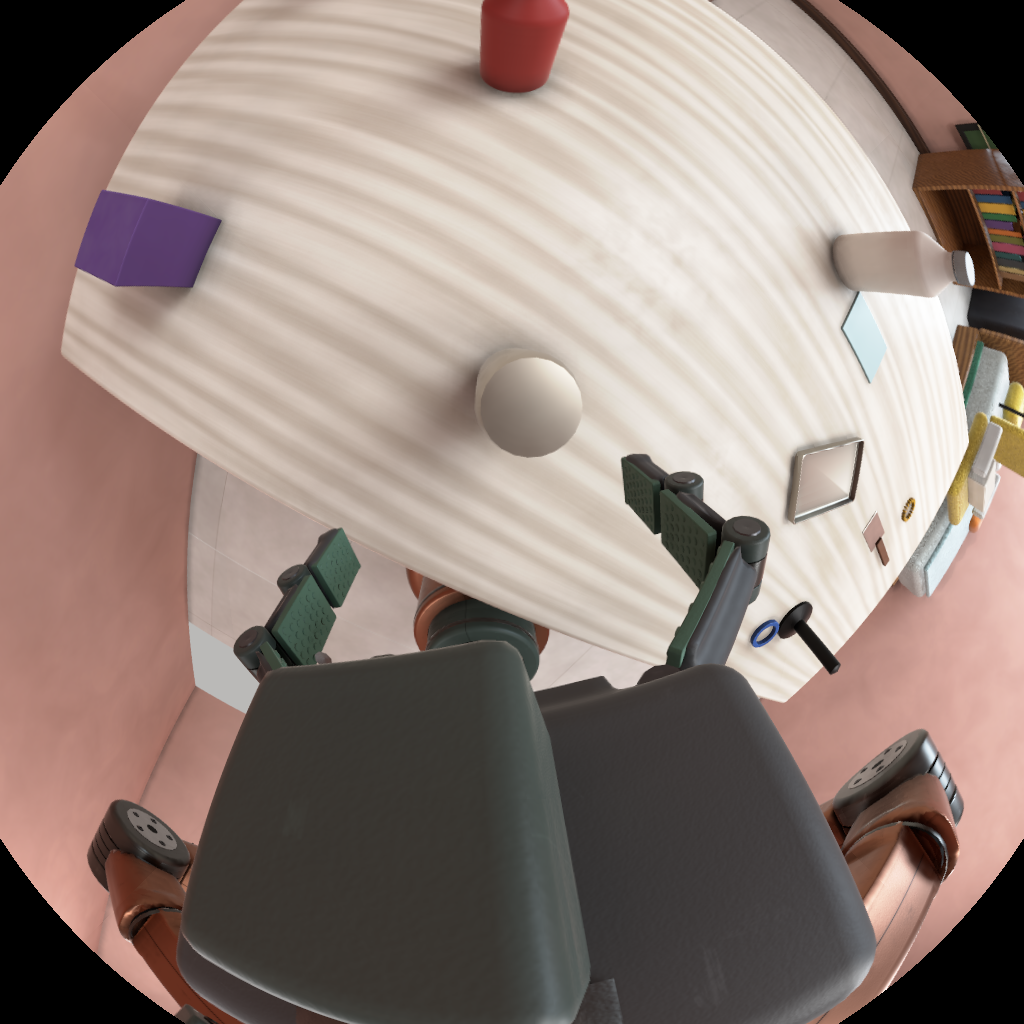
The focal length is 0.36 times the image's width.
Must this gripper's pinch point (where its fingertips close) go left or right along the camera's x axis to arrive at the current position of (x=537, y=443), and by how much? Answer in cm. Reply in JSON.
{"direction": "right", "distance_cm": 3.1}

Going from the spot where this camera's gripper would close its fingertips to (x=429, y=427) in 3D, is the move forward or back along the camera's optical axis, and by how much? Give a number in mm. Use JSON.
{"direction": "forward", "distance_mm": 206}

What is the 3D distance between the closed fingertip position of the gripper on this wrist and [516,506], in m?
0.257

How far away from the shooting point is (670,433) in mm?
400

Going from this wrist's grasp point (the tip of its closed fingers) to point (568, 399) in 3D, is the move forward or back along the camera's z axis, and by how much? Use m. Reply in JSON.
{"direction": "forward", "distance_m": 0.059}

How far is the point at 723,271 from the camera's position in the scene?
1.023ft

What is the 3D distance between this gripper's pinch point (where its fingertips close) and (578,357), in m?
0.259

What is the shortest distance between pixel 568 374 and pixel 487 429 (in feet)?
0.211

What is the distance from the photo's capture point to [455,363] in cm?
34.9

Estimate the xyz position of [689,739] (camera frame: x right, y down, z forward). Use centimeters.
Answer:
(2.2, 2.8, 3.6)

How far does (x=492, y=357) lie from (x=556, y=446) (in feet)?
0.399

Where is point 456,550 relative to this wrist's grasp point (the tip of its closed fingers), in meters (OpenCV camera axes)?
(-0.055, 0.046, 0.276)

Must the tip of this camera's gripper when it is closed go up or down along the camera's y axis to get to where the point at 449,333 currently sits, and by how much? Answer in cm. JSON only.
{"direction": "up", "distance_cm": 18.1}

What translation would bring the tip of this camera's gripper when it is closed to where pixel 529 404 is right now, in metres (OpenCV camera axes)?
(0.025, -0.071, 0.057)

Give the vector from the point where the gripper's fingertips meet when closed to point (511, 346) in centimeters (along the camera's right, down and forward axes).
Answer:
(1.4, -16.9, 17.4)

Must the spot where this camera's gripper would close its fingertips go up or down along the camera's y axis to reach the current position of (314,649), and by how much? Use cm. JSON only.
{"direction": "down", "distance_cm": 5.2}

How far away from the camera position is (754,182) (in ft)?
0.821

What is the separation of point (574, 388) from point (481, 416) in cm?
6.4

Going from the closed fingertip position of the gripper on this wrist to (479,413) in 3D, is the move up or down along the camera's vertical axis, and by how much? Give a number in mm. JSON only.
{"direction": "up", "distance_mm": 66}

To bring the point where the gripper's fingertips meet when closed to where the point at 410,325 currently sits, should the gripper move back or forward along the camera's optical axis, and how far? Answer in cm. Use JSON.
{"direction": "forward", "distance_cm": 15.5}
